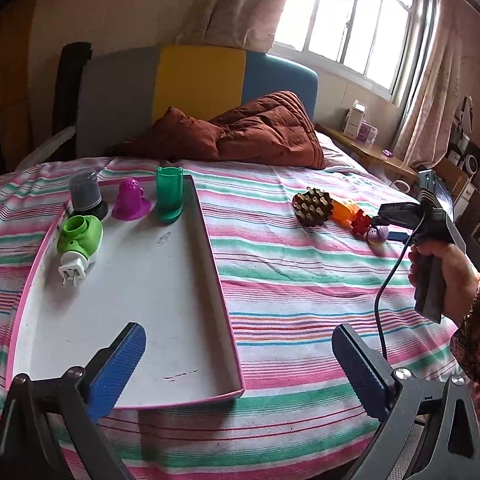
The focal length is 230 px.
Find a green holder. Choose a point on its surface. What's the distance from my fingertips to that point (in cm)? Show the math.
Where the fingertips would meet: pixel (237, 317), depth ≈ 13.1 cm
Green holder: pixel (168, 194), depth ≈ 27.5 cm
Ahead = object depth − fingertip depth = 27.5 − 13.1 = 14.4 cm
Right of the fingertips ≈ -8.9 cm
Down from the fingertips ≈ -11.8 cm
Distance = √(ahead² + right² + down²) = √(14.4² + (-8.9)² + (-11.8)²) = 20.6 cm
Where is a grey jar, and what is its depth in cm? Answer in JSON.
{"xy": [87, 194], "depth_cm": 23.4}
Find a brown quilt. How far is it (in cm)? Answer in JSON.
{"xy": [258, 129], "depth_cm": 46.9}
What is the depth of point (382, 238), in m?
0.342
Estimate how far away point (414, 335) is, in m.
0.217
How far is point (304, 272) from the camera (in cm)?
26.6
